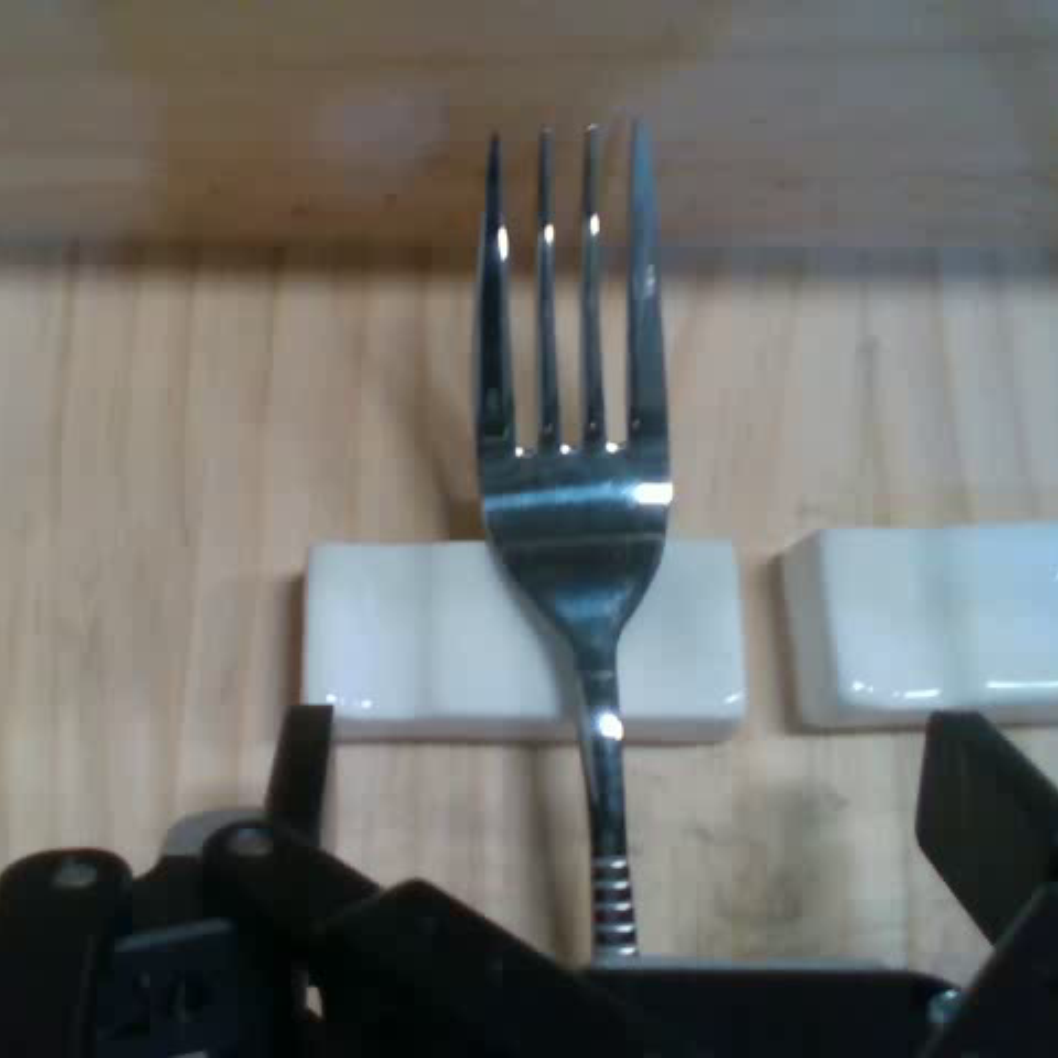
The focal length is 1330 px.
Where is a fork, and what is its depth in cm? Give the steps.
Position in the image: (578, 516)
Edges: (498, 550), (663, 541)
Apparent size = sqrt((663 - 498)^2 + (550 - 541)^2) = 165 px
Actual size ≈ 2.7 cm
Depth = focal length * actual size / apparent size = 1330 * 2.7 / 165 = 21.8 cm
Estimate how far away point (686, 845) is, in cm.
22.6
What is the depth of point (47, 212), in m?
0.257
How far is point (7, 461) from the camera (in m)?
0.252
